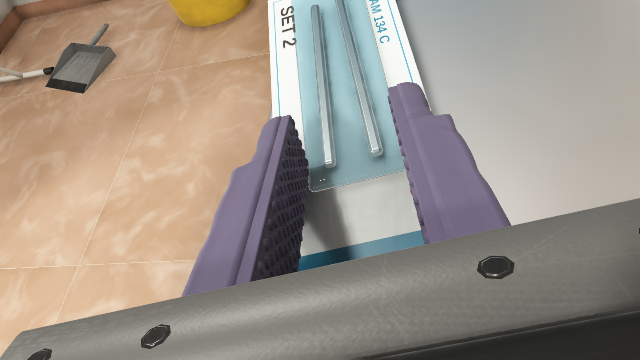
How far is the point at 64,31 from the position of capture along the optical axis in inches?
89.86

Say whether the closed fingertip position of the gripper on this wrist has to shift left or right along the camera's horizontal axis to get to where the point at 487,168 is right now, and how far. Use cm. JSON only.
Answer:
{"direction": "right", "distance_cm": 5.0}

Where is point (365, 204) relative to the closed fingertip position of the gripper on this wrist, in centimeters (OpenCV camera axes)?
(0.6, 2.7, -0.8)

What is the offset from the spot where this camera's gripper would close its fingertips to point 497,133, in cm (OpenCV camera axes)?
(5.7, 0.1, 0.2)

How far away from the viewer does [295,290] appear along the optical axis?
0.245ft

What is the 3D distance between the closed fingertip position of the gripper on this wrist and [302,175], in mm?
26

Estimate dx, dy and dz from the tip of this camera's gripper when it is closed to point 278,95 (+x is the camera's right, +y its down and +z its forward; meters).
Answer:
(-0.029, -0.020, 0.039)

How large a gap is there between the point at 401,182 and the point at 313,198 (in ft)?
0.11

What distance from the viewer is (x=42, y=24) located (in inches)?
94.11

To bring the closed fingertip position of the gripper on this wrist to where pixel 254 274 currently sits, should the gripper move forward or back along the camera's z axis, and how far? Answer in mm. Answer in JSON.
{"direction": "back", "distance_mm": 82}

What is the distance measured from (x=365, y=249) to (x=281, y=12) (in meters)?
0.15

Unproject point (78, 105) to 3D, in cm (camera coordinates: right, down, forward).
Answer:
(-91.8, -28.3, 189.0)

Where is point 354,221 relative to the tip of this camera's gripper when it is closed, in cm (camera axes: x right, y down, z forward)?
(0.2, 3.3, -1.1)

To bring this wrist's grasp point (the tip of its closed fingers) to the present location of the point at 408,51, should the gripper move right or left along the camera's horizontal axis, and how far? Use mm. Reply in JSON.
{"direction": "right", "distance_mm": 29}

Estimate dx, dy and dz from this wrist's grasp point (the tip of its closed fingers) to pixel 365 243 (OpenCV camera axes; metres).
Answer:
(0.005, 0.040, -0.018)

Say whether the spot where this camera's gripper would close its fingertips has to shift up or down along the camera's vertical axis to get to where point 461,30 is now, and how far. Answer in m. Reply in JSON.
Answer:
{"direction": "up", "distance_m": 0.049}

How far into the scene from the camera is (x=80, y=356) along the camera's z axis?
76 millimetres

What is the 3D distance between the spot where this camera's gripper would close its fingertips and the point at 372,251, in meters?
0.05

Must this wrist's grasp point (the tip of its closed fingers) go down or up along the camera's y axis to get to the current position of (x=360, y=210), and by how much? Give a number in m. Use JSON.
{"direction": "down", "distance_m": 0.029}

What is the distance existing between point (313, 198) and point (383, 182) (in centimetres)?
2.6
